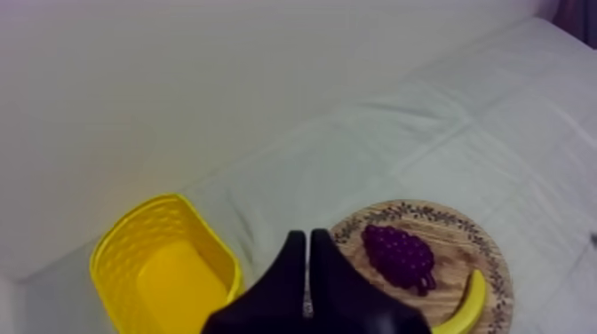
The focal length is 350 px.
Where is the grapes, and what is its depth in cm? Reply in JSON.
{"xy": [400, 257], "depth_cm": 45.6}
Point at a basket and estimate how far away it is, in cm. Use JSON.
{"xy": [160, 275], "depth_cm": 52.6}
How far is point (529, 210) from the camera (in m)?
0.51
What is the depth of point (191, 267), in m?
0.53
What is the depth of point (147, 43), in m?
0.45
